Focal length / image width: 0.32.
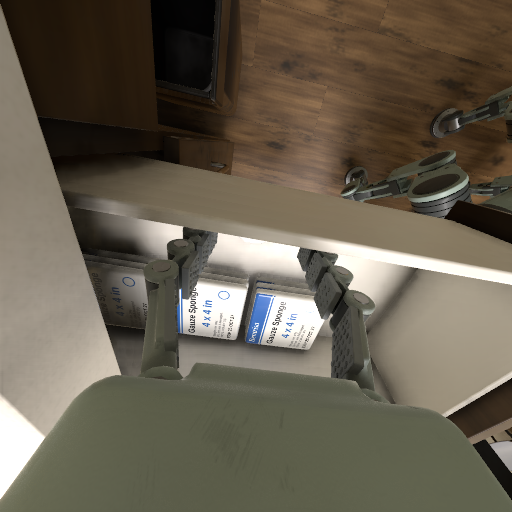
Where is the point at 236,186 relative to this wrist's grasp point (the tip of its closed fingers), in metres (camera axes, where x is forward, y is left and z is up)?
(0.006, 0.019, 0.050)

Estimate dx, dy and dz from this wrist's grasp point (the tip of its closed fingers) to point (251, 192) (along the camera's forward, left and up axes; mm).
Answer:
(-2, 7, 43)

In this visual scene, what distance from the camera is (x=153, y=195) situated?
0.098m

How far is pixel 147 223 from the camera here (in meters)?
0.219

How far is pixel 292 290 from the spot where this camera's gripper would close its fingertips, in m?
0.114

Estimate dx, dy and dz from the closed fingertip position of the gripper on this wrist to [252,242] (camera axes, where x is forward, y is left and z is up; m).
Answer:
(0.053, 0.007, 0.008)

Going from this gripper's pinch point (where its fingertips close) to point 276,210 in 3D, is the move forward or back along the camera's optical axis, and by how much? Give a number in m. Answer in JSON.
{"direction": "back", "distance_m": 0.032}

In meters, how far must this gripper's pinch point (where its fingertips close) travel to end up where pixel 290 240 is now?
0.058

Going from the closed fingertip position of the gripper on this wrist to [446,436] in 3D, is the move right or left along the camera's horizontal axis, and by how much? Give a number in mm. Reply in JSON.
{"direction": "right", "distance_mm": 36}

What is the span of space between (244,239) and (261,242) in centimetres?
1.8

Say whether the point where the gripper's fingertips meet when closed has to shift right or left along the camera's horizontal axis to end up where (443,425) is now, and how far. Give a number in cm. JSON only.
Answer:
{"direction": "right", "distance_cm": 3.7}

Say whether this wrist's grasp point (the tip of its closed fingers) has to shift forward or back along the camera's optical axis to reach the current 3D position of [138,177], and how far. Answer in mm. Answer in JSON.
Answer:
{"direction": "back", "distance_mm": 27}

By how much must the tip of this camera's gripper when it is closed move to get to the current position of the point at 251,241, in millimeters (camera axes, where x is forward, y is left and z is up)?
(52, 8, 9)

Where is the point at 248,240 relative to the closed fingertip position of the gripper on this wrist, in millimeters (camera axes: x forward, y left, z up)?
(52, 11, 10)

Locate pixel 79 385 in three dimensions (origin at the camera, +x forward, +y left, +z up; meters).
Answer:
(0.083, 0.077, -0.057)

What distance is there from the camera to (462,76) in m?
0.655

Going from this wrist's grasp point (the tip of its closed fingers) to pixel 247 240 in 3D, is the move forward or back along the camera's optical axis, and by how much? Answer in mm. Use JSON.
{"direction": "forward", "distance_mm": 52}

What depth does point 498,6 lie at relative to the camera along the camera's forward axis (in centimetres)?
57.4
